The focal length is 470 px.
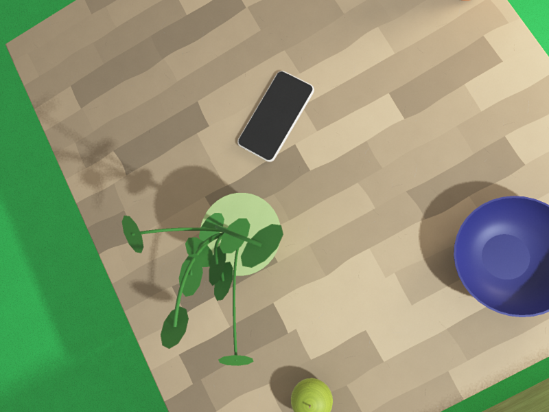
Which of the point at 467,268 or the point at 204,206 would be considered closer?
the point at 467,268

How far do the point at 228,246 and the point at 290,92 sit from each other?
40.9 cm

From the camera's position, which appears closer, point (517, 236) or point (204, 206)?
point (517, 236)

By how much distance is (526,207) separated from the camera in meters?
0.740

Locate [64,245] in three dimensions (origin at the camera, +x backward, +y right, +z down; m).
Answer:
(-1.799, -0.804, 0.151)

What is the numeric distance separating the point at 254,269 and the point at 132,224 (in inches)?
8.53

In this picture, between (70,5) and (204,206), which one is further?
(70,5)

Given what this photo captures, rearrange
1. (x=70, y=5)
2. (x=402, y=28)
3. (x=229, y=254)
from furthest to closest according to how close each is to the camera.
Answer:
(x=70, y=5)
(x=402, y=28)
(x=229, y=254)

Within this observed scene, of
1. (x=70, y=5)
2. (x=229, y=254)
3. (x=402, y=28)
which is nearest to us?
(x=229, y=254)

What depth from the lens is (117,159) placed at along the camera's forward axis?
2.966 ft

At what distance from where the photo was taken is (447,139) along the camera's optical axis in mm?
808

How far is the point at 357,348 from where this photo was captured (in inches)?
30.87

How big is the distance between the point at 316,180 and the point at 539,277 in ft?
1.276

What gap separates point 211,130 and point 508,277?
56.9cm

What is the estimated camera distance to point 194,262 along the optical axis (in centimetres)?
51.9

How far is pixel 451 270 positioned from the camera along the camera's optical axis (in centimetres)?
77.7

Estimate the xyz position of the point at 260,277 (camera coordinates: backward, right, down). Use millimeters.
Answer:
(-827, -25, 126)

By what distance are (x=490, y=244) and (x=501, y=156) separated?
150 millimetres

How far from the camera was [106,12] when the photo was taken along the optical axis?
0.954 meters

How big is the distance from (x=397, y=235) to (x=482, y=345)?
21.7 cm

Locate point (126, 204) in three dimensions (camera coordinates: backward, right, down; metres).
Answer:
(-0.888, -0.279, -0.002)

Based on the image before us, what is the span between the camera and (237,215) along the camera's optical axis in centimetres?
73.0

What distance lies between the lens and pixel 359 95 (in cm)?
84.4
